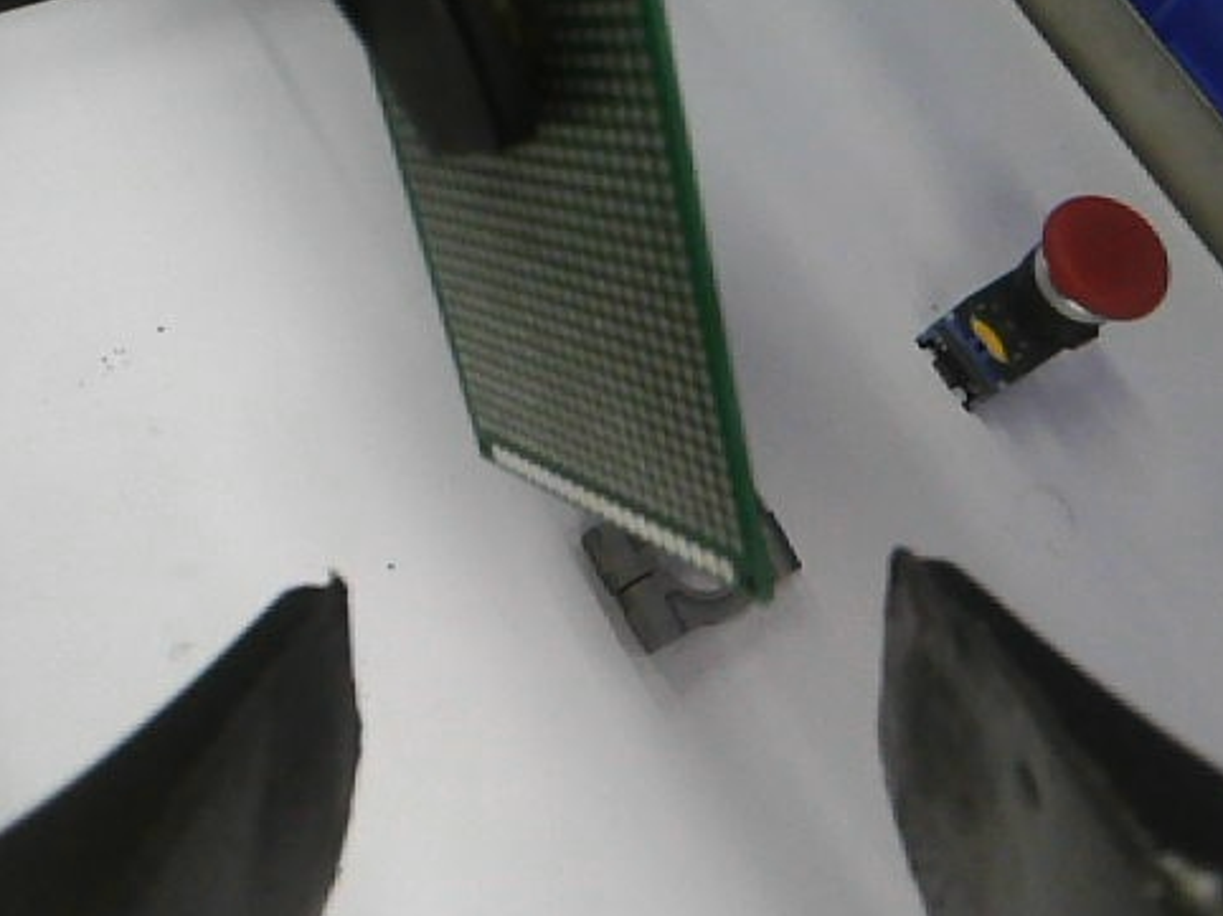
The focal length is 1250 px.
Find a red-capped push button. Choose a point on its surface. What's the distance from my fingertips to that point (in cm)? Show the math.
Where the fingertips would meet: pixel (628, 666), depth ≈ 11.7 cm
Red-capped push button: pixel (1102, 249), depth ≈ 35.0 cm
Ahead = object depth - fingertip depth = 35.0 - 11.7 = 23.3 cm
Right of the fingertips ≈ 13.8 cm
Down from the fingertips ≈ -5.2 cm
Distance = √(ahead² + right² + down²) = √(23.3² + 13.8² + (-5.2)²) = 27.6 cm
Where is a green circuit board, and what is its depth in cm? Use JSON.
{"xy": [567, 252], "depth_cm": 14.3}
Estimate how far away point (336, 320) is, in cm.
36.5
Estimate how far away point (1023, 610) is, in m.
0.383
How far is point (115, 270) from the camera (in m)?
0.354
